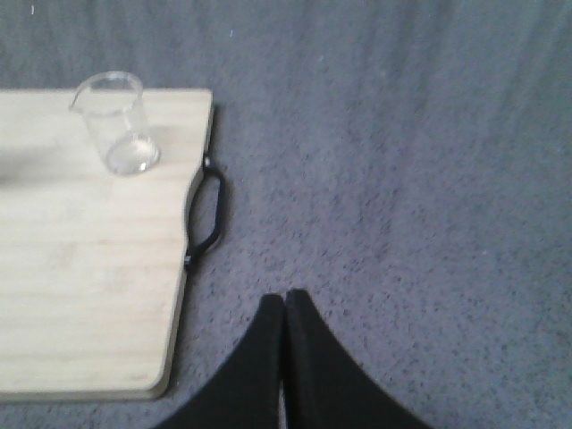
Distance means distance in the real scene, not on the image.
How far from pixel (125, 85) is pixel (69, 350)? 0.203 m.
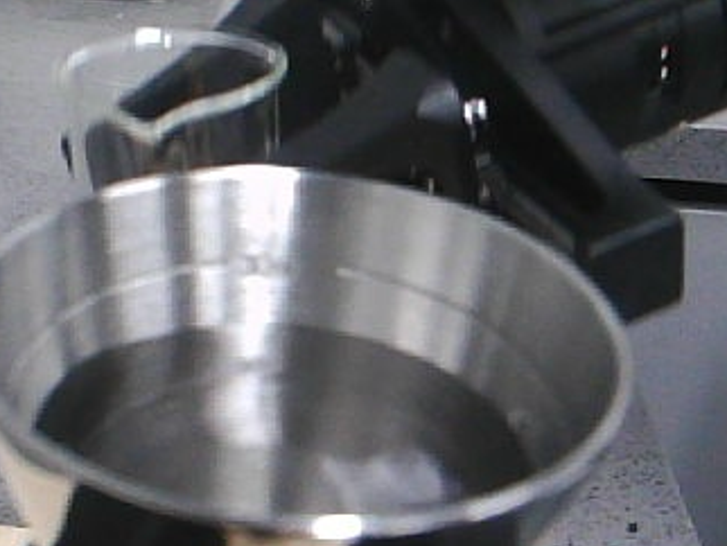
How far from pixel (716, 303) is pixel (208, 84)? 0.632 m.
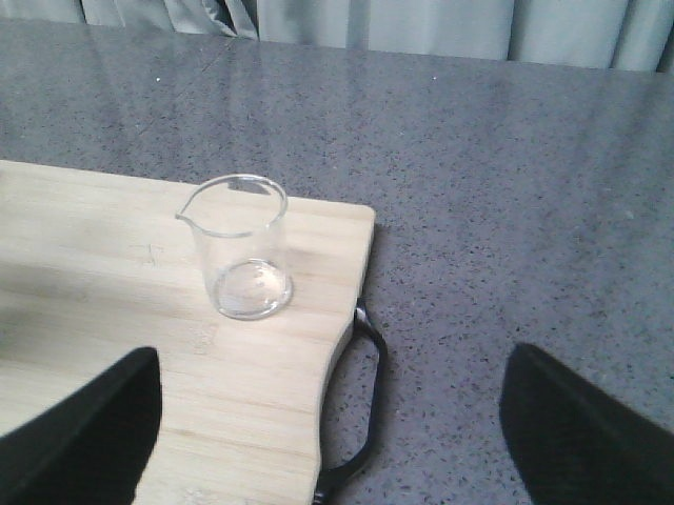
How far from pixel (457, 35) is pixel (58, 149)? 0.429 m.
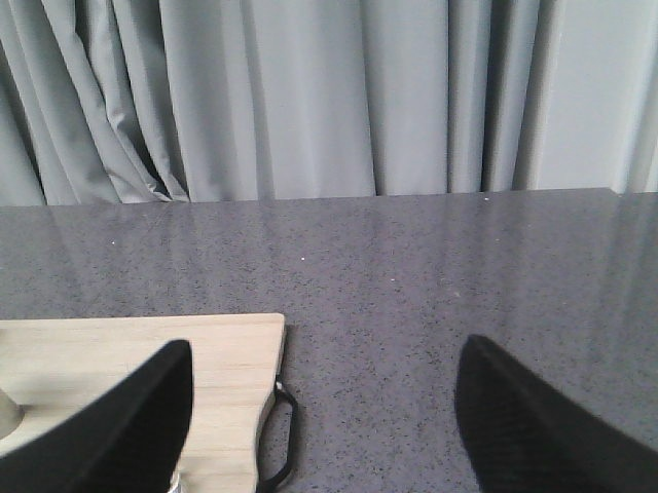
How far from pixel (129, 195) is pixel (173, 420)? 0.771 m.
